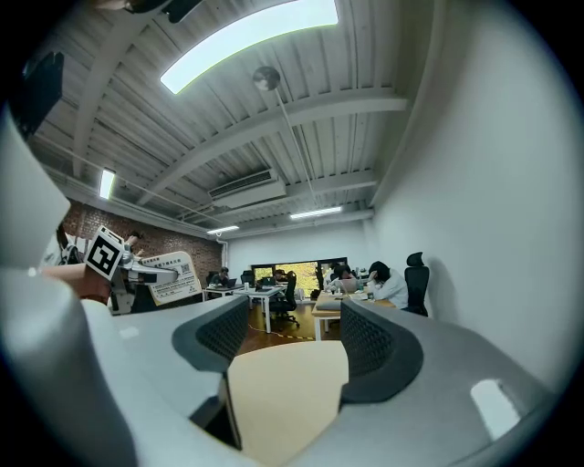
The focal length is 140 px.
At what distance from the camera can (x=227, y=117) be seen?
1265mm

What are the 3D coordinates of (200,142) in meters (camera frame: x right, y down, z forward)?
(-1.318, -1.251, 1.523)

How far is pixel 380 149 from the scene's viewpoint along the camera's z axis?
73.02 inches

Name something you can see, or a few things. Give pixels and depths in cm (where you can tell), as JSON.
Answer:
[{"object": "table", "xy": [292, 384]}, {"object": "card stand", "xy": [188, 285], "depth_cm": 26.2}]

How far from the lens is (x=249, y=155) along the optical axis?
1.95 meters

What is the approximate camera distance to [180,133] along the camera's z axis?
1289 mm

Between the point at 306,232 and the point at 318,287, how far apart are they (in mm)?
1795

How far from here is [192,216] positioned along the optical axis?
317.6 cm

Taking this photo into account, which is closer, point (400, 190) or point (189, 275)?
point (189, 275)

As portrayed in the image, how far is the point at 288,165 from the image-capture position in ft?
7.45

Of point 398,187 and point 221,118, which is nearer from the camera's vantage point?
point 221,118

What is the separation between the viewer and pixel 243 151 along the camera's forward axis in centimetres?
184.4

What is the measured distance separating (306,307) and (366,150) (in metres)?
3.83

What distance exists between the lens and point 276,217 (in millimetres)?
4388

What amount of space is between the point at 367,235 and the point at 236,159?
351.5cm

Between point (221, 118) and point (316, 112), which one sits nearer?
point (316, 112)

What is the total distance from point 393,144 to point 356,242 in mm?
2884

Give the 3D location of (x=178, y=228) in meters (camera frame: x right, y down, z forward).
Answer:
(-3.397, -0.086, 3.364)
